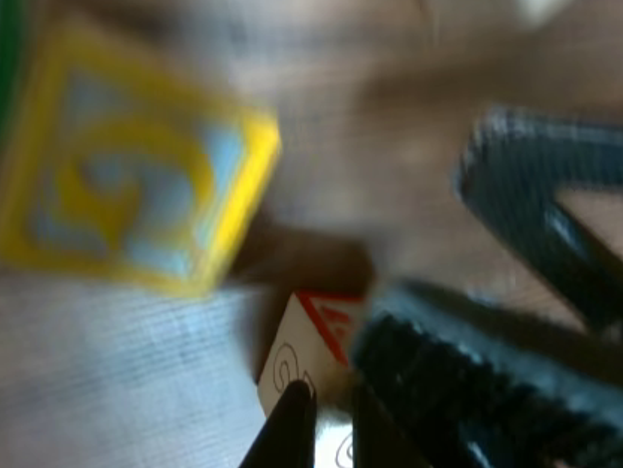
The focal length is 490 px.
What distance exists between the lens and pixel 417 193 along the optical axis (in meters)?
0.116

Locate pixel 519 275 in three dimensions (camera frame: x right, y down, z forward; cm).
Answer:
(6.2, 1.2, 14.3)

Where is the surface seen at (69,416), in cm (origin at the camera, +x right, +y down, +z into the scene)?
(-5.4, 4.1, 10.9)

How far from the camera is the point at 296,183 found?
103 mm

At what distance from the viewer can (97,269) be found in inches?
3.72

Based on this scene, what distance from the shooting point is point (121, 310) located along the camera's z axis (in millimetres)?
102

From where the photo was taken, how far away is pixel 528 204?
79 mm

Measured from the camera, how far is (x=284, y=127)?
96 millimetres

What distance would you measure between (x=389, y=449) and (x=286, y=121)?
0.062m

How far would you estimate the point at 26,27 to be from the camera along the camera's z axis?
75mm

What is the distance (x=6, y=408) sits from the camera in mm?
103

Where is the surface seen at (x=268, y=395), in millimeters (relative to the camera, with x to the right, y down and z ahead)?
(-11, 40, 120)

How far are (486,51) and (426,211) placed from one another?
0.039m

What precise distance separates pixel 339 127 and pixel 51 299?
0.067 meters

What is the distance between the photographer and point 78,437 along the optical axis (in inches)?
4.43

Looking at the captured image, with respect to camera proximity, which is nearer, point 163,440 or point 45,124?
point 45,124

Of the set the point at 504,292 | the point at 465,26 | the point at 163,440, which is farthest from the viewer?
the point at 504,292

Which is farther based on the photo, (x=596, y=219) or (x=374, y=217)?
(x=596, y=219)

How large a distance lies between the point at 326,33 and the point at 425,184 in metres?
0.043

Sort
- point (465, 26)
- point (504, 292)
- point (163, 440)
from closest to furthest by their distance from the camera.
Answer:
point (465, 26) < point (163, 440) < point (504, 292)

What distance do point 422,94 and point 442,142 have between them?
0.013m

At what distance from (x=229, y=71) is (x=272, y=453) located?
0.209 feet

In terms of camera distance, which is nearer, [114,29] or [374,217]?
[114,29]
